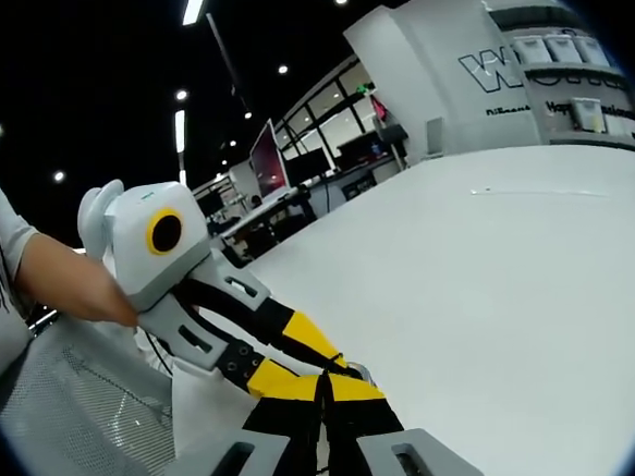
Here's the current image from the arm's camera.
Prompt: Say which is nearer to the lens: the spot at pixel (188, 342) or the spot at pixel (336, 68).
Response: spot at pixel (188, 342)

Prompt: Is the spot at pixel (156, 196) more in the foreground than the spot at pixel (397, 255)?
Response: yes

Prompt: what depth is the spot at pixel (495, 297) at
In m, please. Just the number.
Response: 0.142

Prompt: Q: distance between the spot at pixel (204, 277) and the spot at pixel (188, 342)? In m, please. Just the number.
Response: 0.051

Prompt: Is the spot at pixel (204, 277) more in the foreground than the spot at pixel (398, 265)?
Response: yes

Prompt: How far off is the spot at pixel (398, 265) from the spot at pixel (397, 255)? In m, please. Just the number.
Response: 0.028

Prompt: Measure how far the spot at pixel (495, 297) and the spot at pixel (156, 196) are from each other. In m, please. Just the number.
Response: 0.253

